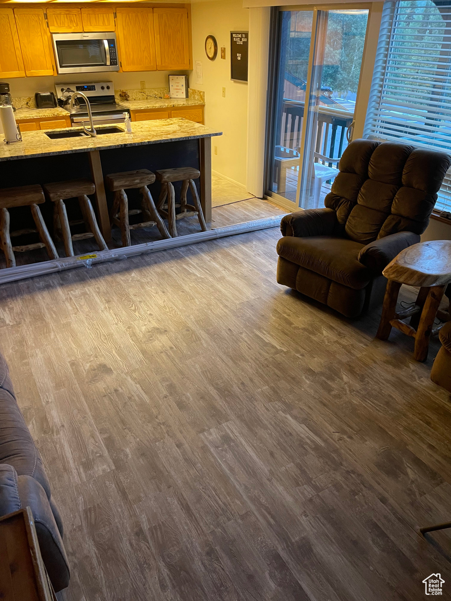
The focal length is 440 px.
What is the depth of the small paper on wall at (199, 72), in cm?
629.7
